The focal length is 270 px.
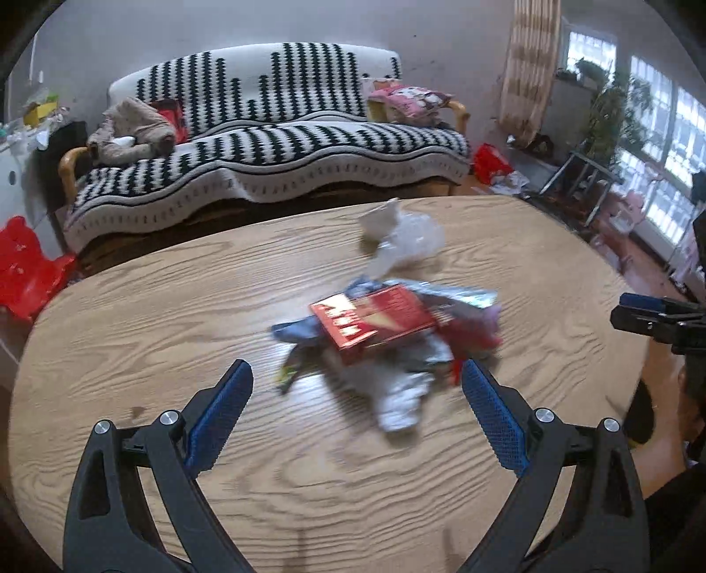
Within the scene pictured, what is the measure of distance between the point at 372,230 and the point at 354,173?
59.8cm

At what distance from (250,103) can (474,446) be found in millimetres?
1390

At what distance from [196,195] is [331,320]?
28.43 inches

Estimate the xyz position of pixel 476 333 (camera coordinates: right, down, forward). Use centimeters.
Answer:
(11.3, 4.4, 23.2)

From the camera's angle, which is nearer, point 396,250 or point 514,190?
point 396,250

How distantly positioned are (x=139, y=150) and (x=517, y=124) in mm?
2649

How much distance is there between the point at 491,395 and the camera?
8.3 centimetres

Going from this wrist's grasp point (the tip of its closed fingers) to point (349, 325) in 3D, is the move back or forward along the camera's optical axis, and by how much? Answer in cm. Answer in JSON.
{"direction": "forward", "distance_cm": 7.1}

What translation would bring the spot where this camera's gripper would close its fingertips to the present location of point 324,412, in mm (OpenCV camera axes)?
(-25, 71, 78)

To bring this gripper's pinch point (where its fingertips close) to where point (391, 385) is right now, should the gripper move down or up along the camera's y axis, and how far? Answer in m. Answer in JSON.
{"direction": "down", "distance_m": 0.045}

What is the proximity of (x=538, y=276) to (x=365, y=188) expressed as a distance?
0.701m

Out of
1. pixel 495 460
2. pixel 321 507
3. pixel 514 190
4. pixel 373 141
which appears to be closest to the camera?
pixel 321 507

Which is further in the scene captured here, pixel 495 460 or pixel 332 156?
pixel 332 156

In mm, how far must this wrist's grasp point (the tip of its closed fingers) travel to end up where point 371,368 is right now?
90

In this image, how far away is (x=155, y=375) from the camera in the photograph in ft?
0.686

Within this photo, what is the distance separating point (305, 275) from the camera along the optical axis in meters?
0.336

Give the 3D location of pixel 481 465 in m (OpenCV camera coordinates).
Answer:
(0.106, 0.150, 0.172)

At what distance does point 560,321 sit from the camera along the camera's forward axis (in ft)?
0.979

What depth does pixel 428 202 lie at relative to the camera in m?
0.523

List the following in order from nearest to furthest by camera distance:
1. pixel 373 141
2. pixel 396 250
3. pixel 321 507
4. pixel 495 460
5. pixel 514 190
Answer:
1. pixel 321 507
2. pixel 495 460
3. pixel 396 250
4. pixel 373 141
5. pixel 514 190

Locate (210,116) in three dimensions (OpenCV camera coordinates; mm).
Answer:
(-653, -765, 922)

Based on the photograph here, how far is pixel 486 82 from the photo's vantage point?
5.159ft

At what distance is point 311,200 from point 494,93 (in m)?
2.074

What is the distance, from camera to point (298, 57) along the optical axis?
959mm

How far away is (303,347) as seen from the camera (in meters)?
0.256

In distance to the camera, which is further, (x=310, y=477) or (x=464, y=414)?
(x=464, y=414)

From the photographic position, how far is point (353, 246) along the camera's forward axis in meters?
0.389
